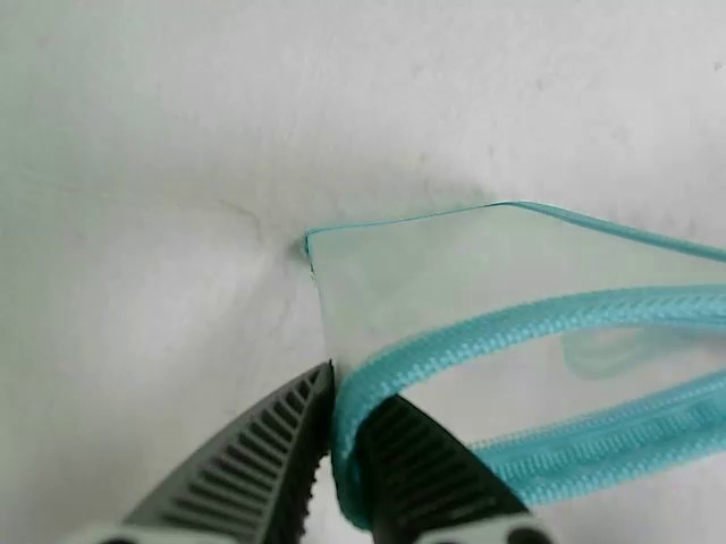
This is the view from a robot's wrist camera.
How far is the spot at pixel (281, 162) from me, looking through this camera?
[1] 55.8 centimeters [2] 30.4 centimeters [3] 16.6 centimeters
[2]
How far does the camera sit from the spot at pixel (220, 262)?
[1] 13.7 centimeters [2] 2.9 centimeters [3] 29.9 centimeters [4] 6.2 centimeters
[3]
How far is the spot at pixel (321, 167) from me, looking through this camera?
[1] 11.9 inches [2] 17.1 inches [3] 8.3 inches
[1]
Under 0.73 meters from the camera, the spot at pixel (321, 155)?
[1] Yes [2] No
[1]
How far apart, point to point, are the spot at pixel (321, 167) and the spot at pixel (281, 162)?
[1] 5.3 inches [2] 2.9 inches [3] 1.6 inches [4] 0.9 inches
[4]
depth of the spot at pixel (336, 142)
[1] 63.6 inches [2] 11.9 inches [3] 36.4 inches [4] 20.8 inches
[2]
